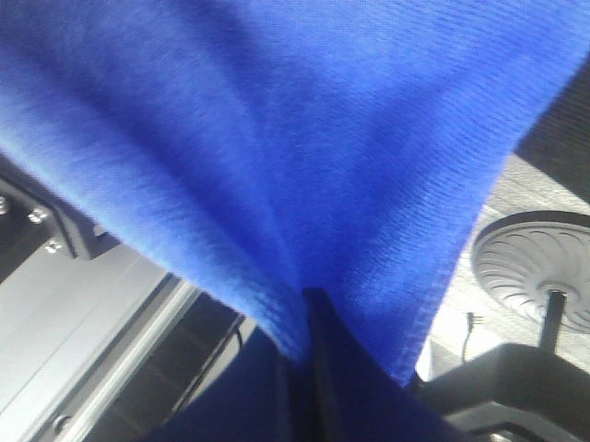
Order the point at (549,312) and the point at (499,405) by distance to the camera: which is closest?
point at (499,405)

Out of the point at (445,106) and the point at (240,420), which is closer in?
point at (240,420)

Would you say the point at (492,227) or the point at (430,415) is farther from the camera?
point at (492,227)

